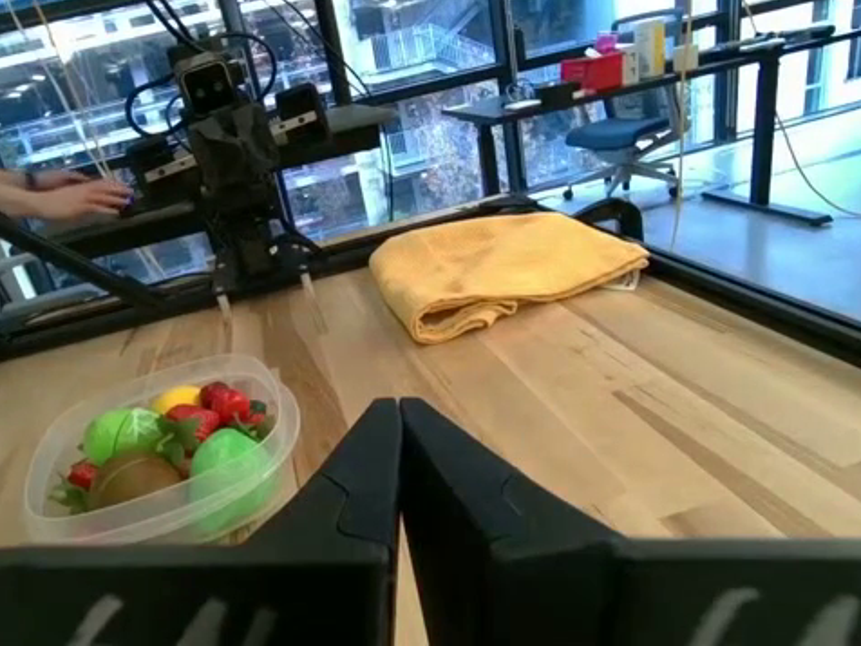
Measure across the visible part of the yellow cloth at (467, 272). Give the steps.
Real size ≈ 22.8 cm
Edge pixels: (387, 300), (596, 230)
Size in the image = √((596 - 387)² + (300 - 230)²) = 220 px
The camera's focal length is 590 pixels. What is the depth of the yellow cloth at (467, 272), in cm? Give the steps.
Depth = focal length · real size / size in the image = 590 · 22.8 / 220 = 61.1 cm
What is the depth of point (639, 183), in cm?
353.7
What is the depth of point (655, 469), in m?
0.321
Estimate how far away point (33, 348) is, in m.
0.715
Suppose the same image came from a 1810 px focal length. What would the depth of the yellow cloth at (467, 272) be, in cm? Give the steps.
Depth = focal length · real size / size in the image = 1810 · 22.8 / 220 = 187.6 cm
